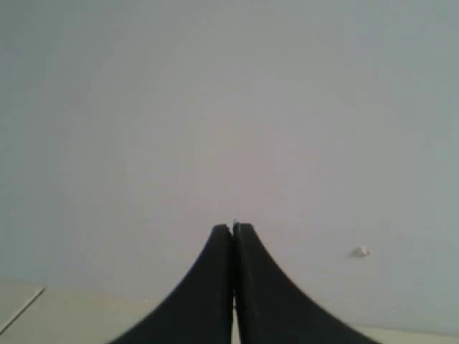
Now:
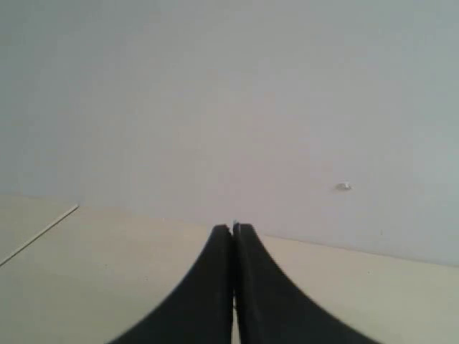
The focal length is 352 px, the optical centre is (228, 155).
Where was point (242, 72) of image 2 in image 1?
[233, 126]
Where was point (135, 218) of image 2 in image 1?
[111, 301]
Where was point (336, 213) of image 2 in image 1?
[354, 286]
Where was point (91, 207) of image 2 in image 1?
[58, 288]
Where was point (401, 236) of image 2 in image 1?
[431, 309]
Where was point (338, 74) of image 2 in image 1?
[348, 125]
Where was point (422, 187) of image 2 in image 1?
[454, 252]
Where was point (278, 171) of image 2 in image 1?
[282, 239]
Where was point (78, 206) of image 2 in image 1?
[43, 286]
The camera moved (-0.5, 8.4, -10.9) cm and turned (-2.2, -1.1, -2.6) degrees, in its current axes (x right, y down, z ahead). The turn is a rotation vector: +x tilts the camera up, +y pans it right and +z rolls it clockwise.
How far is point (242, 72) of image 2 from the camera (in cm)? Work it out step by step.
Match in image 1: (233, 126)
Lens distortion: small
With the camera's turn undone = (233, 126) rotated by (2.2, 1.1, 2.6) degrees = (241, 113)
Disparity in y = 113 - 72 = 41 px
Pixels from centre = 113 - 155 = -42 px
Depth = (focal length · move down - pixels from centre · move ahead) / disparity = (352 · 8.4 - (-42) · (-10.9)) / 41 = (2956.8 - 457.8) / 41 = 2499 / 41 = 61.0 cm
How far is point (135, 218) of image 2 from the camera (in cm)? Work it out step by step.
Match in image 1: (111, 301)
Lens distortion: small
With the camera's turn undone = (111, 301) rotated by (2.2, 1.1, 2.6) degrees = (114, 279)
Disparity in y = 279 - 218 = 61 px
Pixels from centre = 279 - 155 = 124 px
Depth = (focal length · move down - pixels from centre · move ahead) / disparity = (352 · 8.4 - 124 · (-10.9)) / 61 = (2956.8 - (-1351.6)) / 61 = 4308.4 / 61 = 70.6 cm
